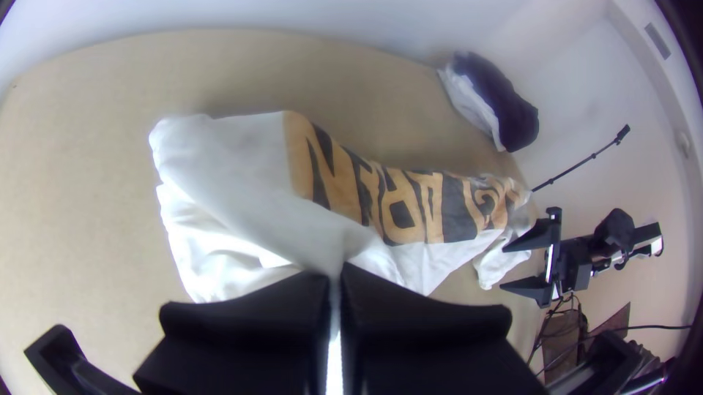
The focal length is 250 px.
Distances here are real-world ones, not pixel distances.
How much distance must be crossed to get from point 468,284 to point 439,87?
49.8 cm

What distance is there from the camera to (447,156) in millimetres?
425

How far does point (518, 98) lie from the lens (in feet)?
1.721

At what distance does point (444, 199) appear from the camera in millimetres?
284

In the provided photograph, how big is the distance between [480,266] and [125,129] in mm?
465

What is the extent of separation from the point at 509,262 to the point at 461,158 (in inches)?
9.33

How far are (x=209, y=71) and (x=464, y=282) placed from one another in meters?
0.438

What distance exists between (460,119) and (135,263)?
2.169ft

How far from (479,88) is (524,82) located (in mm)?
991

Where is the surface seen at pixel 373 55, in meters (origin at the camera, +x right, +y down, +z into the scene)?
(0.083, -0.309, 0.464)

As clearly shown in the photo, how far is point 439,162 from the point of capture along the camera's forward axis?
401 millimetres

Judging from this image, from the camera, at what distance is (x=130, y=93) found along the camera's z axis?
0.194 m

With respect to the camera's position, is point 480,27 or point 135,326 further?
point 480,27

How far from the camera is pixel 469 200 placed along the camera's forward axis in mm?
294

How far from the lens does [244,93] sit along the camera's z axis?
266 mm

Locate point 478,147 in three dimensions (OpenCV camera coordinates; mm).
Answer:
(352, -134, 533)

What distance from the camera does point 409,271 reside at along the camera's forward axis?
0.232 meters

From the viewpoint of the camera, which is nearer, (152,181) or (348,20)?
(152,181)

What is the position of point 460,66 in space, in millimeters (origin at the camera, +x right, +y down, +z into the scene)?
(334, -361, 537)

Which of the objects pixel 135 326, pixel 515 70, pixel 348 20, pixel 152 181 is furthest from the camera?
pixel 515 70

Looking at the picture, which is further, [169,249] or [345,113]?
[345,113]

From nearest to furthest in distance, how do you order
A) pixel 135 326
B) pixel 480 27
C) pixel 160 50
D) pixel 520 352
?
pixel 135 326 → pixel 160 50 → pixel 520 352 → pixel 480 27

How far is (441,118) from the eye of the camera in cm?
48.8
